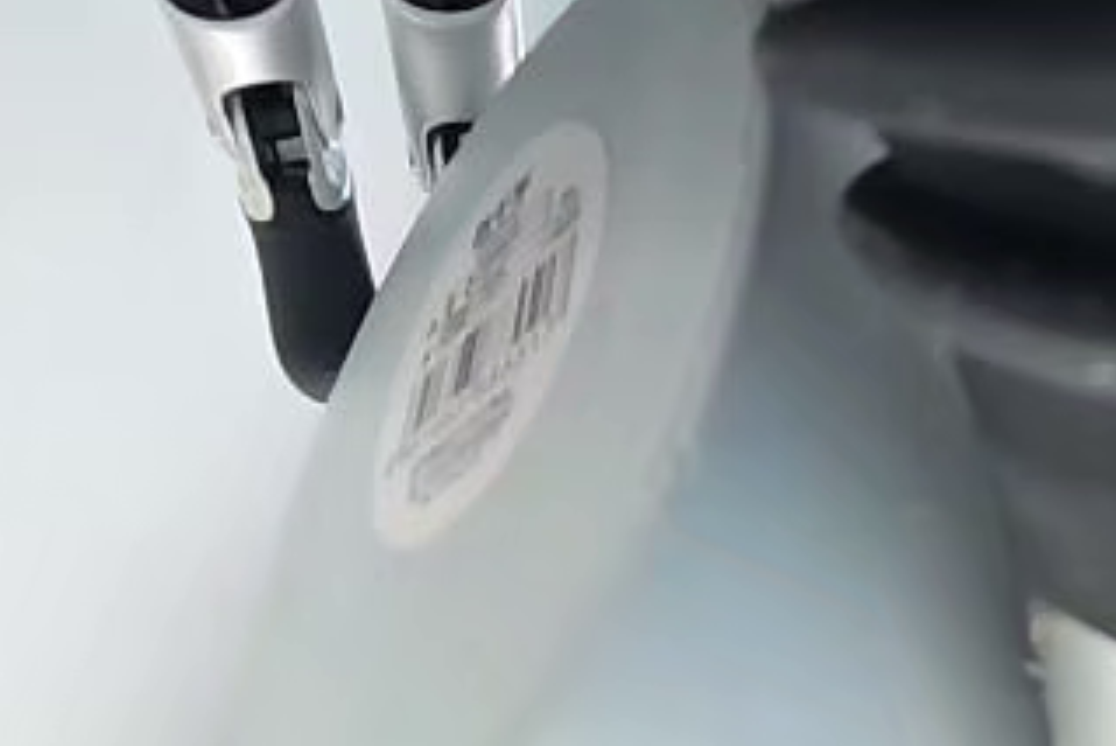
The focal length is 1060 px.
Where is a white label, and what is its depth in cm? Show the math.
Pixel: (509, 292)
Endpoints: (409, 543), (578, 124)
Apparent size = √((578 - 409)² + (543 - 124)²) = 452 px
Physical size ≈ 4.5 cm
Depth = focal length · physical size / apparent size = 1060 · 4.5 / 452 = 10.6 cm
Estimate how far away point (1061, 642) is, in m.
0.073
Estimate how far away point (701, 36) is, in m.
0.093
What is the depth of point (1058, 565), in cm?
6.9
